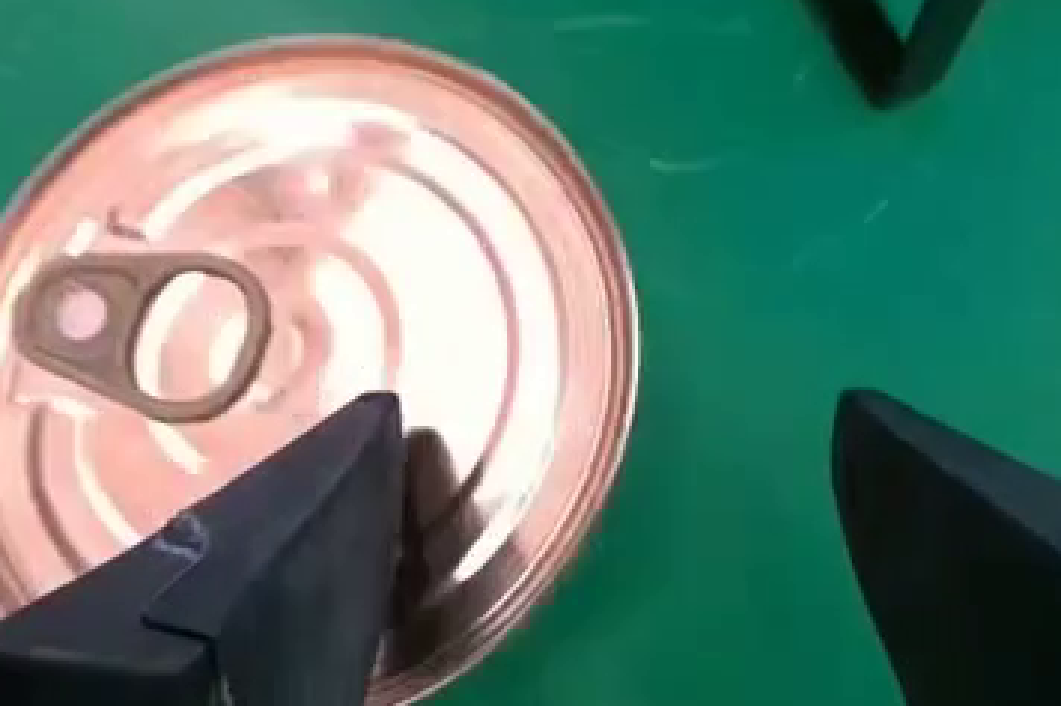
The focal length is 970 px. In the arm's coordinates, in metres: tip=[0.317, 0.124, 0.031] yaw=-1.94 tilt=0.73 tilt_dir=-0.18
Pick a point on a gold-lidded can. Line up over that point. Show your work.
Gold-lidded can: at (287, 355)
Going straight down, the gripper lands at: (665, 504)
Gap right in the image: about -0.045 m
Gap up in the image: about 0.014 m
Image right, in the arm's axes = (cos(yaw), sin(yaw)) = (cos(-1.94), sin(-1.94)) = (-0.361, -0.933)
Image up, in the arm's axes = (-sin(yaw), cos(yaw)) = (0.933, -0.361)
Move = gap right * image right + gap up * image up = -0.045 * (-0.361, -0.933) + 0.014 * (0.933, -0.361) = (0.029, 0.037) m
Goal = tip + move = (0.317, 0.124) + (0.029, 0.037) = (0.346, 0.161) m
Length of the move = sqrt(0.029^2 + 0.037^2) = 0.047 m
Lined up already (within 0.02 m)? 0.047 >= 0.02, so no
